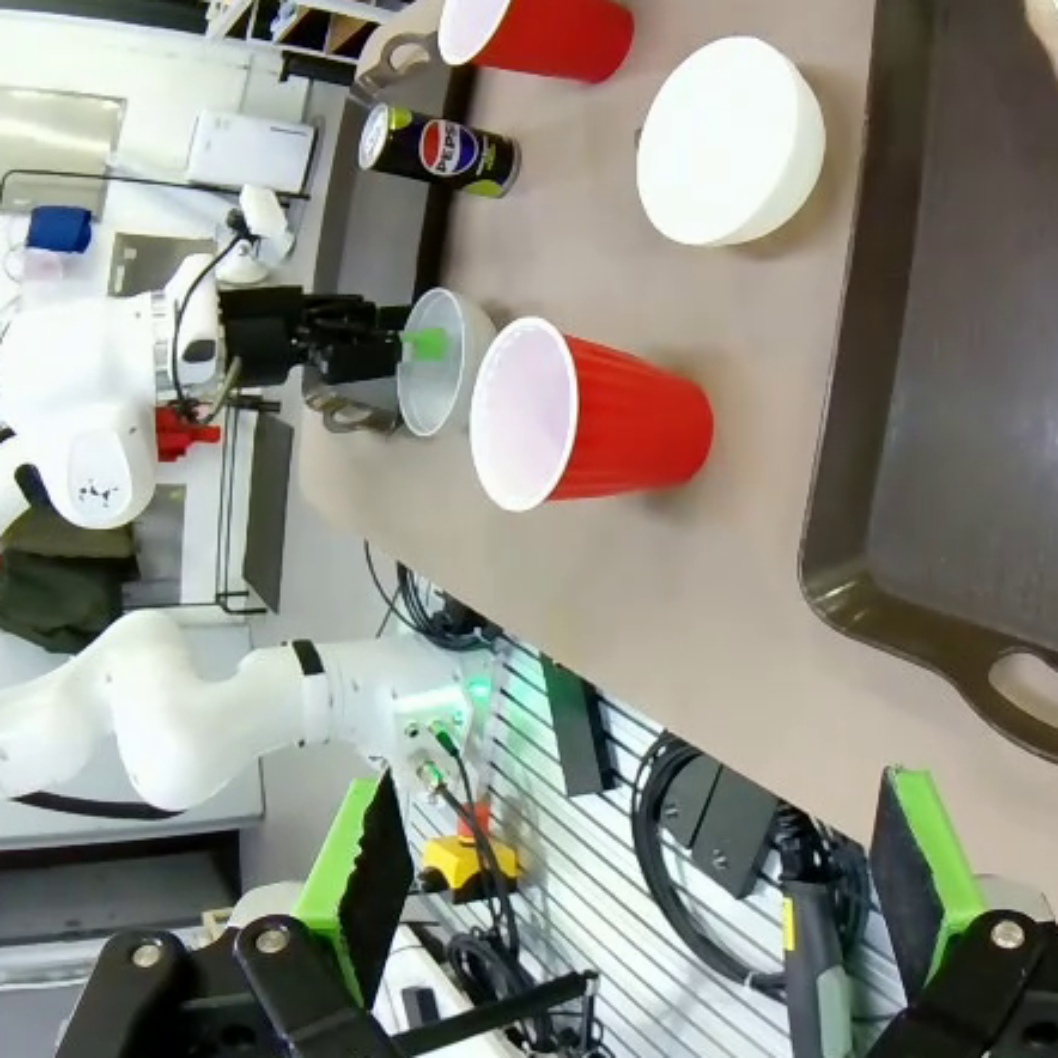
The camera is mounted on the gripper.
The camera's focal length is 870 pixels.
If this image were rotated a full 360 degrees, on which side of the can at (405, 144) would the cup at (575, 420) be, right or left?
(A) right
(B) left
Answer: (A)
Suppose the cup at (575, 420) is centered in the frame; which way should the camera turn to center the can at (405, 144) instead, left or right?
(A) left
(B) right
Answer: (A)
